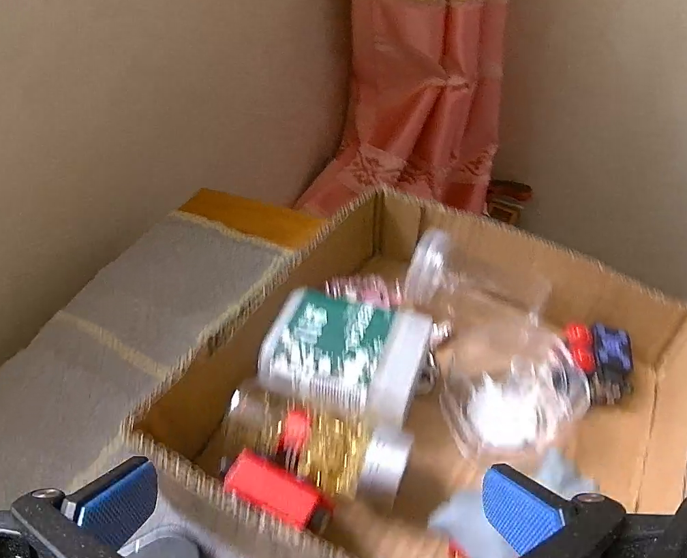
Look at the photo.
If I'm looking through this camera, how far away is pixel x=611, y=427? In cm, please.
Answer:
28
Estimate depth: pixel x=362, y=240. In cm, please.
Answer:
37
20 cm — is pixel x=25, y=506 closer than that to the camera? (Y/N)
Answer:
Y
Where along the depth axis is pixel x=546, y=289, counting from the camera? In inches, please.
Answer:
13
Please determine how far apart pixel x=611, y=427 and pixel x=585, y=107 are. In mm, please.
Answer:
803
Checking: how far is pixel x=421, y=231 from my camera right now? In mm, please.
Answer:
366
